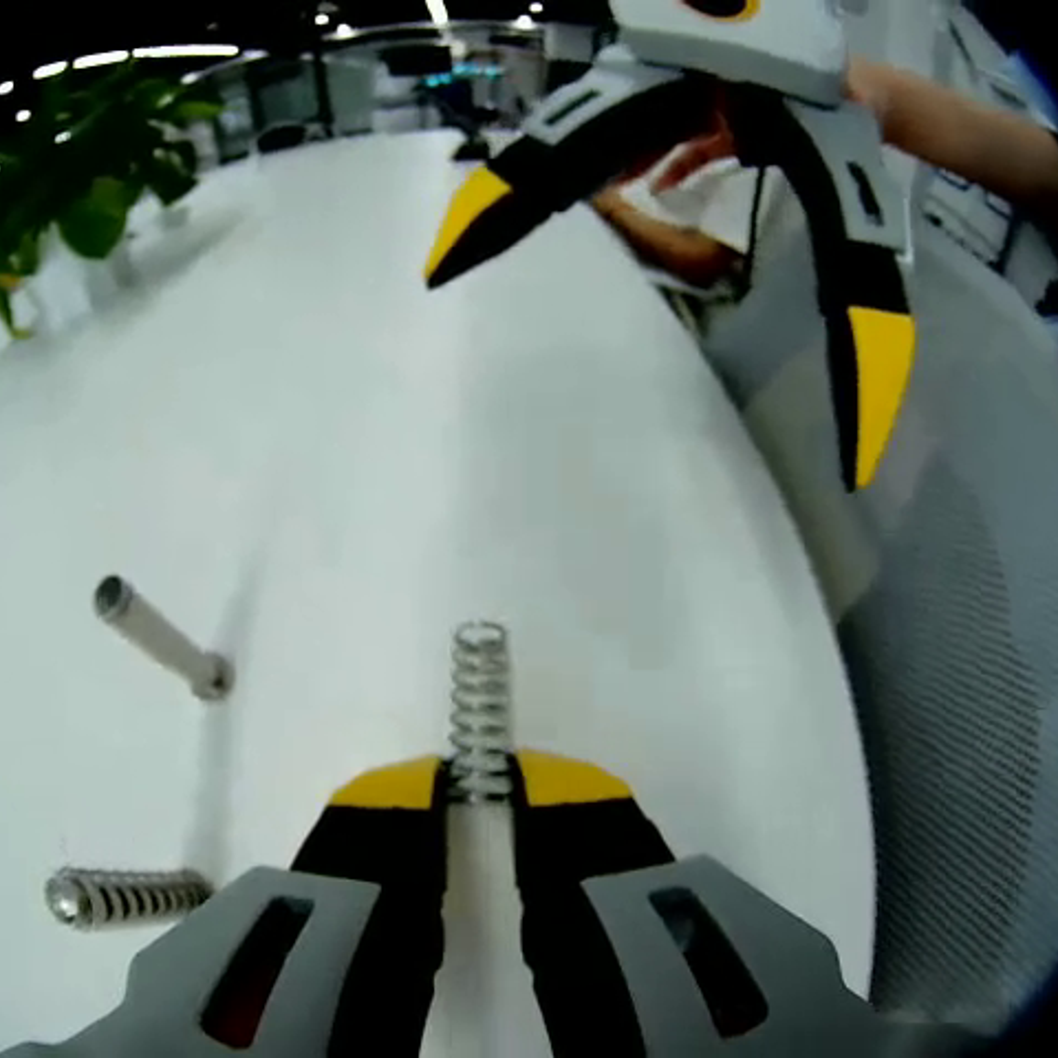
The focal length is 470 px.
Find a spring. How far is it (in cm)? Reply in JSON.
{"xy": [479, 691], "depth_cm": 12.4}
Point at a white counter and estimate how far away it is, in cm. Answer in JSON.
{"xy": [300, 397], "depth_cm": 21.3}
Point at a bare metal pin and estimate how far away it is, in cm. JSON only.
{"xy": [162, 635], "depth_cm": 10.1}
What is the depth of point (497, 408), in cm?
20.4
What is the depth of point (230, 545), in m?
0.163
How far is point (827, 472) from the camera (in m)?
0.168
